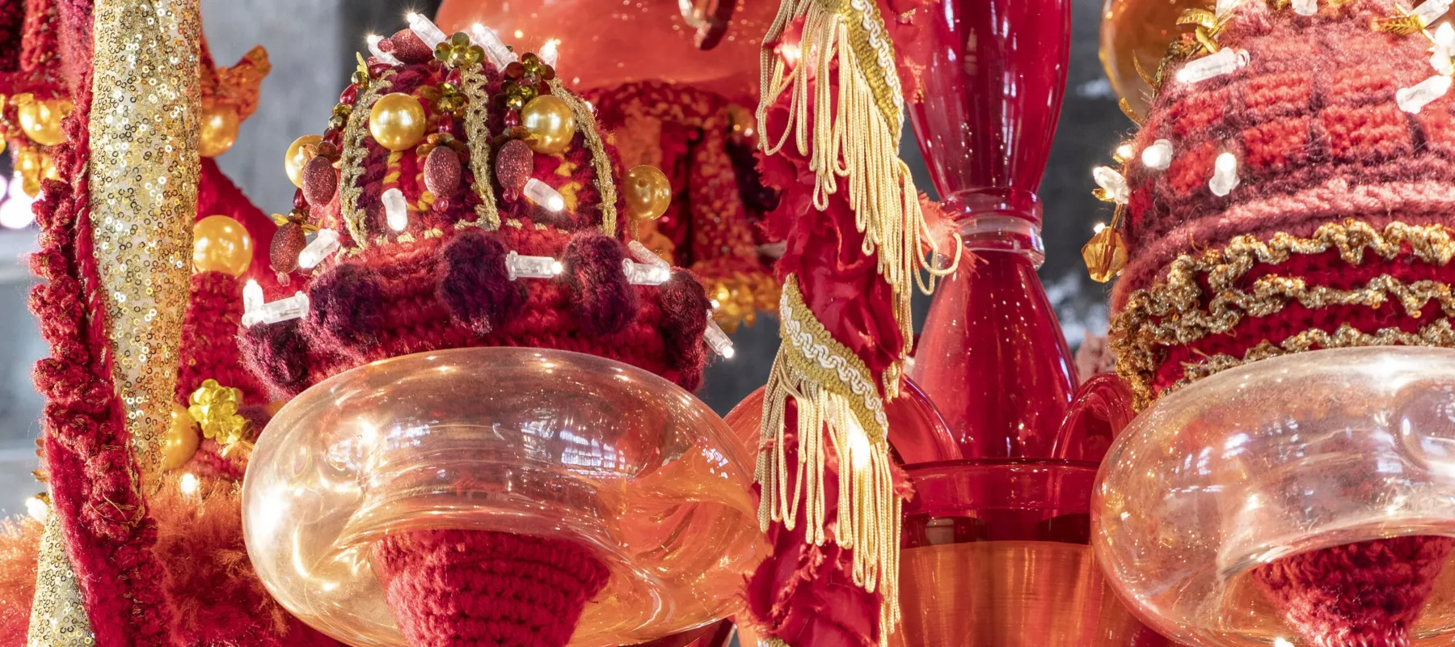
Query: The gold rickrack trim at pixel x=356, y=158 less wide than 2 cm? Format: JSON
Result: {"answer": true}
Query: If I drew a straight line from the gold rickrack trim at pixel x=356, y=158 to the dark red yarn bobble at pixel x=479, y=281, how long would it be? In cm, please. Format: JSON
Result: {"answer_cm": 9.0}
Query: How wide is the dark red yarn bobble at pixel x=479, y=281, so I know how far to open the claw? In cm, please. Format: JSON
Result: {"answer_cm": 2.8}
